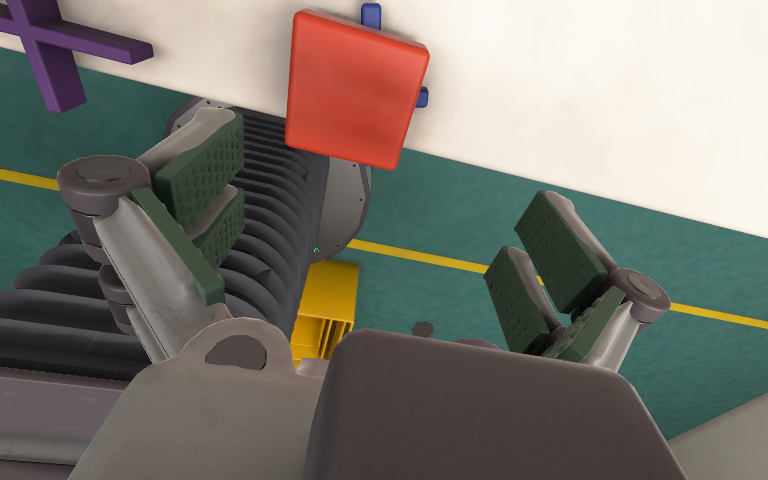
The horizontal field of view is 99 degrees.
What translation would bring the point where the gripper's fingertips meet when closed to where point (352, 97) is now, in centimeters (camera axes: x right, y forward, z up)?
(-2.2, 9.3, 8.7)

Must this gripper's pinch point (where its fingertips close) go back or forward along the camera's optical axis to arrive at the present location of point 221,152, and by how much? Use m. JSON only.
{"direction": "back", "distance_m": 0.034}

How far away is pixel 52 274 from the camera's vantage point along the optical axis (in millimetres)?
360

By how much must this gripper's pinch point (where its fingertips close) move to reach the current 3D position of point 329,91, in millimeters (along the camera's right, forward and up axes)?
(-38, 91, 90)

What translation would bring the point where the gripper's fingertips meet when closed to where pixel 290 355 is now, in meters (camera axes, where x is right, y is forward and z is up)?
(-0.014, -0.085, -0.031)

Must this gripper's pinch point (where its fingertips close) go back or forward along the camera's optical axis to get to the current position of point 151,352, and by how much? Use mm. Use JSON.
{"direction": "back", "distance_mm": 55}

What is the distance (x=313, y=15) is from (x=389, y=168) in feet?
0.369

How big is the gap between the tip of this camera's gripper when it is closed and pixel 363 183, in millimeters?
815

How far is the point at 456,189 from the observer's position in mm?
1241

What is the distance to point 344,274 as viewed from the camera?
1412mm

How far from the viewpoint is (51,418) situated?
1.043ft

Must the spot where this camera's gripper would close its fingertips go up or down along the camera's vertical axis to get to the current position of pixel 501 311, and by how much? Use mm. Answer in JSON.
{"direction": "down", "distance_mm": 43}

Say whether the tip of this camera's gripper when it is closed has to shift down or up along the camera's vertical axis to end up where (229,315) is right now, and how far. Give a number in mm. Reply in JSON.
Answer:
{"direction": "down", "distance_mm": 27}

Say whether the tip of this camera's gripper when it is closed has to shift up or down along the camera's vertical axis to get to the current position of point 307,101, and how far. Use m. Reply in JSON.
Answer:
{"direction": "up", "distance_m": 0.085}

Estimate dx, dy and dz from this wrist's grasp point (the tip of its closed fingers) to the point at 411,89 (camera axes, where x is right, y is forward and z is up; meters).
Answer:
(0.019, 0.090, 0.091)

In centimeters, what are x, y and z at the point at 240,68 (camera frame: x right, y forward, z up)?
(-11.3, 25.7, 13.5)

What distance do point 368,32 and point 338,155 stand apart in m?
0.086

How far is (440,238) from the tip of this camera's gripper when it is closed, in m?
1.280

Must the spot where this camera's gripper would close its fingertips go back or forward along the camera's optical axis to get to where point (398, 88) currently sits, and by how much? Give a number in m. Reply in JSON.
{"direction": "forward", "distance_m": 0.090}

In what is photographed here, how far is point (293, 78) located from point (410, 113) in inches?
3.29
